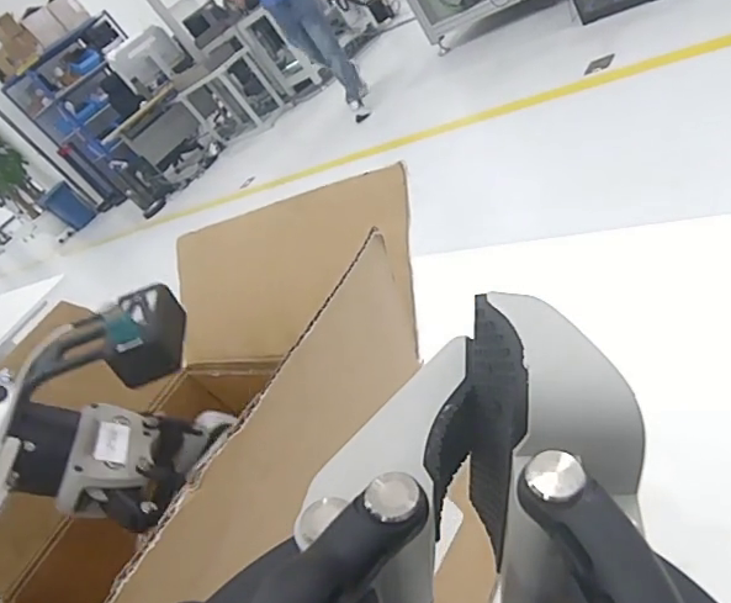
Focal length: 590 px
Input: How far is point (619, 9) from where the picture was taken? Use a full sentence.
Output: From where the picture was taken, point (619, 9) is about 260.8 cm away.
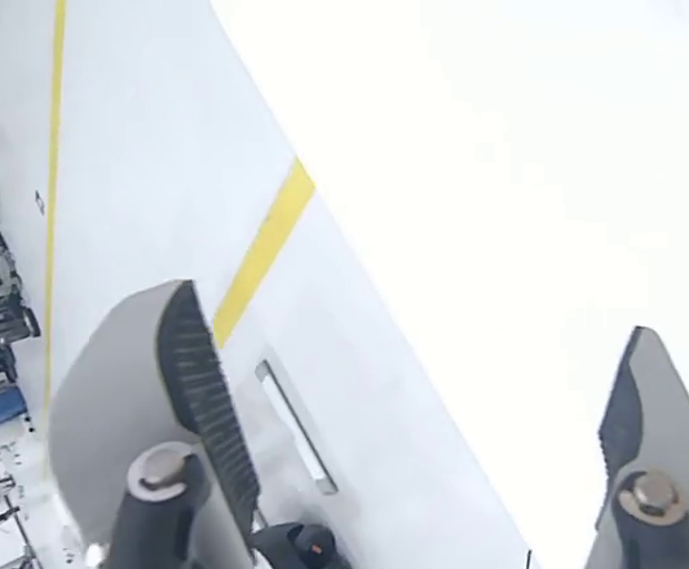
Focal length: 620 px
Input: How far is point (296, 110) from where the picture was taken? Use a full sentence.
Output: From where the picture was taken, point (296, 110) is about 48.6 cm away.
